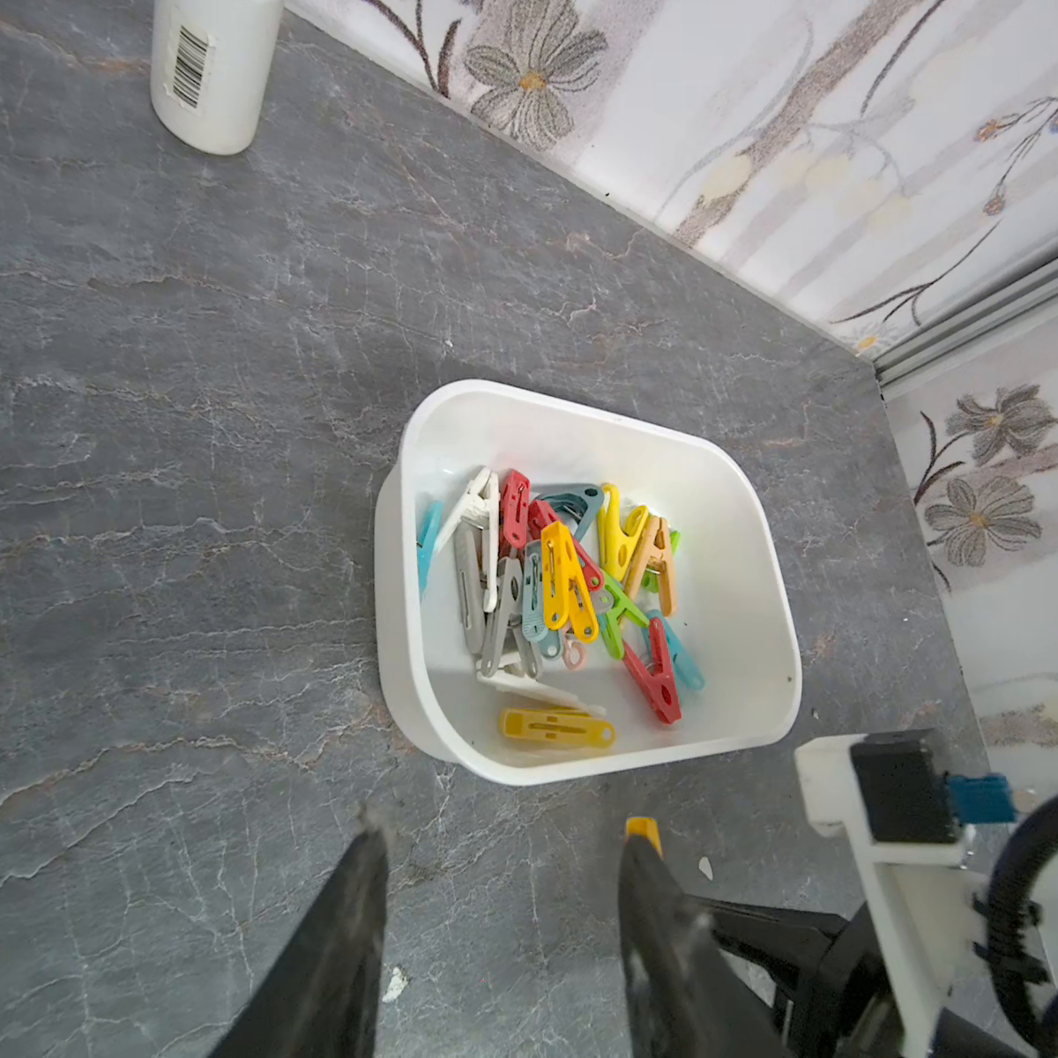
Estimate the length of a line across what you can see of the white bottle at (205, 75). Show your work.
Physical size ≈ 5.2 cm
Edges: (150, 73), (267, 78)
Size in the image = √((267 − 150)² + (78 − 73)²) = 117 px
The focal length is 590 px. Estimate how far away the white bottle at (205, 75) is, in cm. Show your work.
Distance = focal length × physical size ÷ size in the image = 590 × 5.2 ÷ 117 = 26.2 cm
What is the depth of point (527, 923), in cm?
27.0
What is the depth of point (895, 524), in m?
0.62
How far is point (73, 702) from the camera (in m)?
0.21
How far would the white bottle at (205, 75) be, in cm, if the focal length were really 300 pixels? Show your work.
Distance = focal length × physical size ÷ size in the image = 300 × 5.2 ÷ 117 = 13.3 cm
